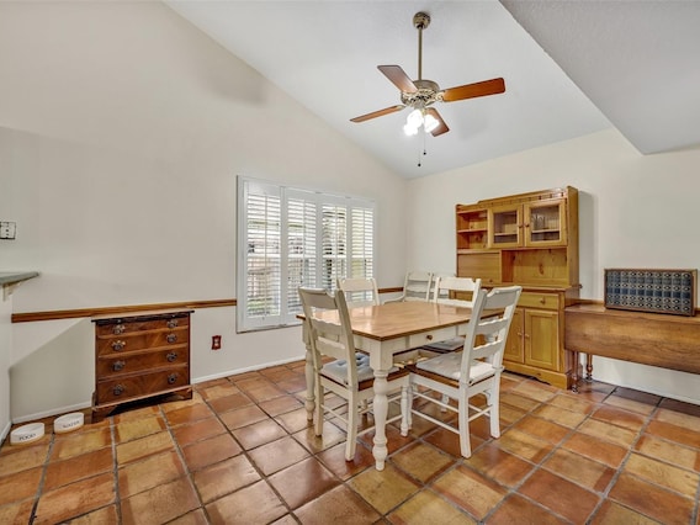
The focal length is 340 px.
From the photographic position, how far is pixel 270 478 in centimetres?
186

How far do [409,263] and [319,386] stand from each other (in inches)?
124

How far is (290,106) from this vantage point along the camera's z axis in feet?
12.9

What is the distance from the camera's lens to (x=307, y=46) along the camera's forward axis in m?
3.12

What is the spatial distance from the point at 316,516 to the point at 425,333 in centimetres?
106

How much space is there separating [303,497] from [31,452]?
180 centimetres

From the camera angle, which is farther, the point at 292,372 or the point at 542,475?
the point at 292,372

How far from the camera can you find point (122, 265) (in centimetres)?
298

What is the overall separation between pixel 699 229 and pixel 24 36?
213 inches

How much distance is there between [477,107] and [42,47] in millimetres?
3608

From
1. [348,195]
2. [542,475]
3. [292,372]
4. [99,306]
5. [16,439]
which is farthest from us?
[348,195]

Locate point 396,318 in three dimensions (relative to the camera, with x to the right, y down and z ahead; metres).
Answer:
(0.32, 0.38, 2.30)

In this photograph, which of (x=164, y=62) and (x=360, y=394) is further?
(x=164, y=62)

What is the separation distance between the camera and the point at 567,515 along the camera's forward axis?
4.98 feet

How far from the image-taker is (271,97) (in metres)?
3.79

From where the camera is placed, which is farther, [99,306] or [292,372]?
[292,372]

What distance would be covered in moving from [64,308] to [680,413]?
15.9ft

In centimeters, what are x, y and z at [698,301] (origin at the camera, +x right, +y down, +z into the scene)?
(282, 31, 261)

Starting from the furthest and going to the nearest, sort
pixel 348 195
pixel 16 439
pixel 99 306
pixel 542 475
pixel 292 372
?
pixel 348 195 > pixel 292 372 > pixel 99 306 > pixel 16 439 > pixel 542 475

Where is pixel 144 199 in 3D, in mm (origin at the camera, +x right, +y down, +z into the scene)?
(-1804, -561, 3080)

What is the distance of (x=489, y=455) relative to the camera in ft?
6.59

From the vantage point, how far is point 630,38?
4.78 feet

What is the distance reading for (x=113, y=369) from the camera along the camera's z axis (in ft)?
8.62
